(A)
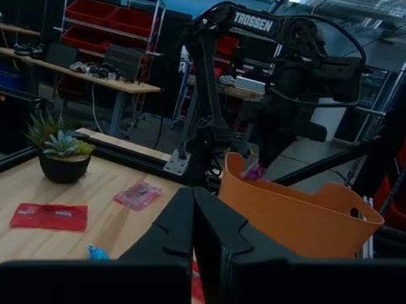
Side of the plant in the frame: left.
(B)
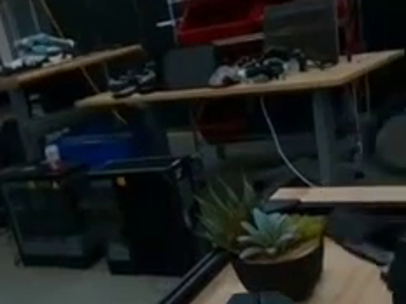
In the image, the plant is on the right.
